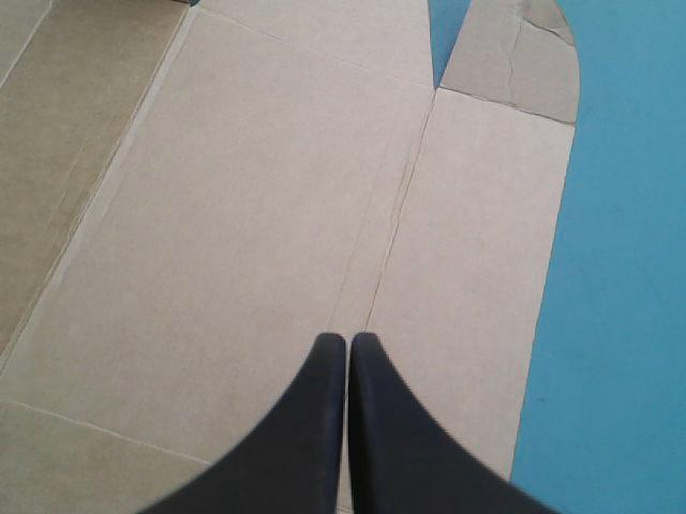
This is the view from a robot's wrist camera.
Say how far the box located at (248, 193) is from the spot at pixel (33, 71). Give it in m. Answer: 0.167
Which one is closer to the lens, the spot at pixel (283, 351) or the spot at pixel (33, 71), in this image? Answer: spot at pixel (283, 351)
Estimate the distance between the camera and the box located at (248, 193). Give it in m. Answer: 0.337
